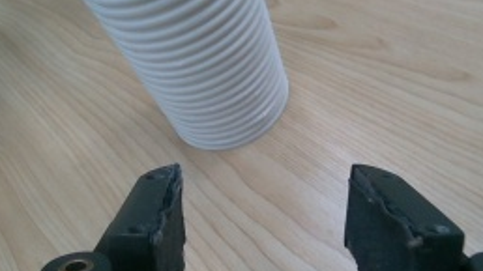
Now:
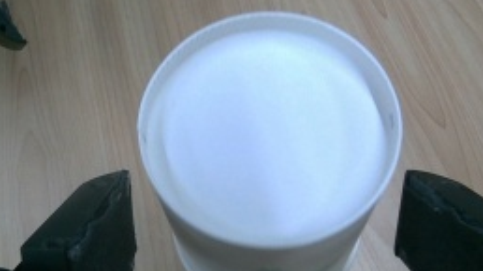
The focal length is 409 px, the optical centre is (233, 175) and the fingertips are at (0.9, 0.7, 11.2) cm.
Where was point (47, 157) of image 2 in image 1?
[0, 163]
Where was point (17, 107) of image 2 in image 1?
out of view
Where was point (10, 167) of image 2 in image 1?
out of view
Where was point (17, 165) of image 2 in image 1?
out of view
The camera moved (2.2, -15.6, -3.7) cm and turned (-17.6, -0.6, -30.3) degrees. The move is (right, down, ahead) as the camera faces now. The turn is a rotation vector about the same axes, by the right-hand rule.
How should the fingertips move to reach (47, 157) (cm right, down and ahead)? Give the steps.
Match in image 1: (0, 163)
Lens distortion: small
Without the rotation = (0, 163) rotated by (17.6, 0.6, 30.3) degrees = (57, -93)
Disparity in y = -93 - 157 = -250 px
Pixels from centre = -93 - 175 = -268 px
Depth = (focal length × move down - pixels from centre × move ahead) / disparity = (409 × (-15.6) - (-268) × (-3.7)) / (-250) = (-6380.4 - 991.6) / (-250) = -7372 / (-250) = 29.5 cm
Right of the camera = (x - centre x) × depth / focal length = (47 - 233) × 29.5 / 409 = -13.4 cm
Down from the camera = (y - centre y) × depth / focal length = (157 - 175) × 29.5 / 409 = -1.3 cm
Offset = (right, down, depth) - fingertips = (-13.4, -1.3, 29.5) - (0.9, 0.7, 11.2) = (-14.3, -2.0, 18.3) cm
Is that point where the fingertips would close? no
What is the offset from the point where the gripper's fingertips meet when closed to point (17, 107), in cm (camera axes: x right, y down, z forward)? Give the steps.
Match in image 1: out of view, so can't triangulate
Depth by eye ≈ 31.0 cm
Right of the camera = (x - centre x) × depth / focal length = (17 - 233) × 31.0 / 409 = -16.4 cm
Down from the camera = (y - centre y) × depth / focal length = (107 - 175) × 31.0 / 409 = -5.2 cm
Offset = (right, down, depth) - fingertips = (-16.4, -5.2, 31.0) - (0.9, 0.7, 11.2) = (-17.3, -5.9, 19.8) cm
Is that point where the fingertips would close? no
